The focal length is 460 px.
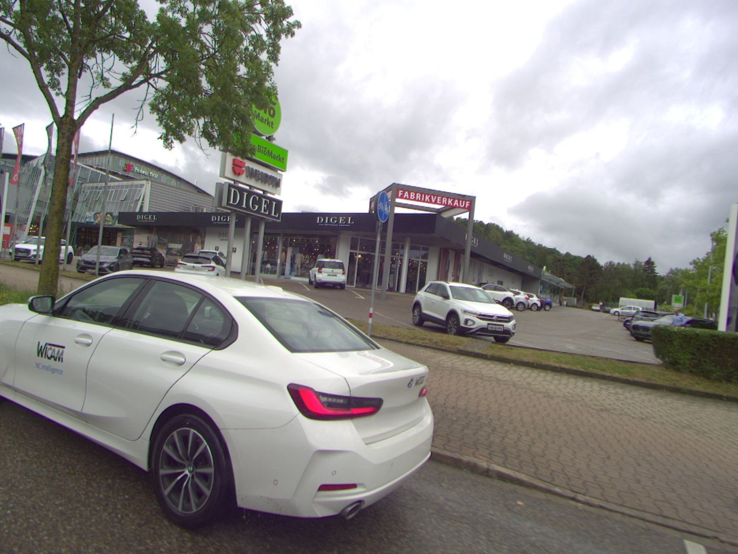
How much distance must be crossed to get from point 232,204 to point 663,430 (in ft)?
46.3

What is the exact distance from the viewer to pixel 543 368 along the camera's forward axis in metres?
10.3

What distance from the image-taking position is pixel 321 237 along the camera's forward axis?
3585cm

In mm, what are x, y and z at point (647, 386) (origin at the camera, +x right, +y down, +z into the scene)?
(6025, 2284, 10111)

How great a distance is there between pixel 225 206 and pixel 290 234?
1622cm

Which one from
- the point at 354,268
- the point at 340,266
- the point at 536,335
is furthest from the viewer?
the point at 354,268

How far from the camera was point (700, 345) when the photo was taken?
10.7 m

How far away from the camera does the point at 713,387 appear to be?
35.1ft

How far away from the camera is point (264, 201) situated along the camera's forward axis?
58.5 ft

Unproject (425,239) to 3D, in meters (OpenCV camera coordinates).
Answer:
(3.39, -2.16, 27.72)

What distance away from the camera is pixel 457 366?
30.5 feet

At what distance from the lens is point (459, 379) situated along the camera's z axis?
8.02 meters

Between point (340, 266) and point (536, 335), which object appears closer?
point (536, 335)

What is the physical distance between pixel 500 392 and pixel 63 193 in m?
9.53

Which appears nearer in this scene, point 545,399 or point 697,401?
point 545,399

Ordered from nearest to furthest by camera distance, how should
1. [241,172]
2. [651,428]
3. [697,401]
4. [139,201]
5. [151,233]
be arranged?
[651,428] → [697,401] → [241,172] → [151,233] → [139,201]

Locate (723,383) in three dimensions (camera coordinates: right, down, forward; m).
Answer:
(8.22, 2.39, 10.93)

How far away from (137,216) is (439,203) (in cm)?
2807

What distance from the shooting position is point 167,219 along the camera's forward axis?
3719 cm

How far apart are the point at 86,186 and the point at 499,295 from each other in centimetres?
4583

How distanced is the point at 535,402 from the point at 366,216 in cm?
2096

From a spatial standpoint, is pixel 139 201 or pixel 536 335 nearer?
pixel 536 335

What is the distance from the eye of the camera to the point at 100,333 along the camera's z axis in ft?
10.7
